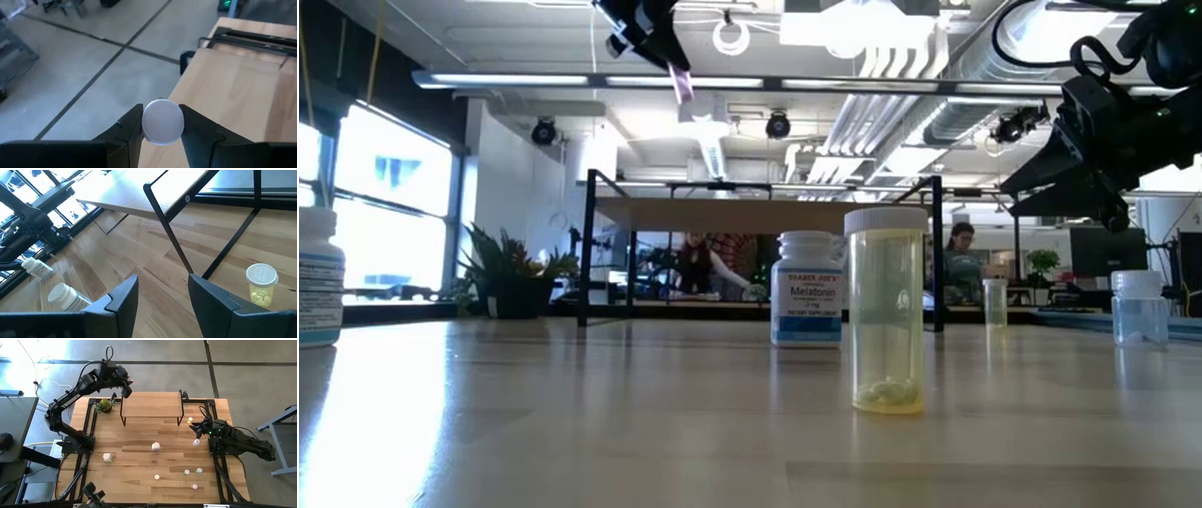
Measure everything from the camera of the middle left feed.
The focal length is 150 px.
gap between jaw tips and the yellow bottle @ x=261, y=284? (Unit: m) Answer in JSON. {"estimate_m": 0.113}
